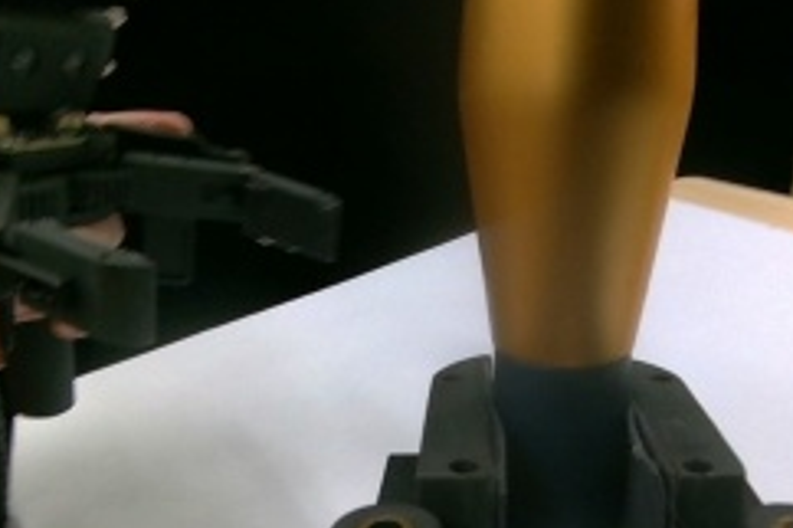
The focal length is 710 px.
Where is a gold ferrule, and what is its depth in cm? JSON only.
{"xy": [578, 60], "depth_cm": 5.8}
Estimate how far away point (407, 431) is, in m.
0.37
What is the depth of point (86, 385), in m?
0.48
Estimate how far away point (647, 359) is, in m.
0.39
